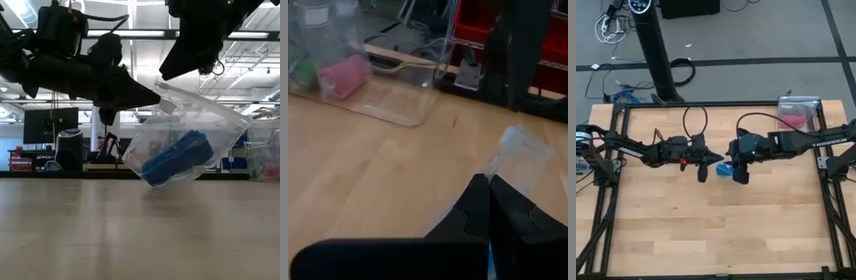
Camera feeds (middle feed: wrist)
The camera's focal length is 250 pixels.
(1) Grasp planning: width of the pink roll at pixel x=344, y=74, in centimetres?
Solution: Around 5 cm, I'd say.
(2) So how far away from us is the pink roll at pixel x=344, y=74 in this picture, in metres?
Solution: 0.41 m, roughly.
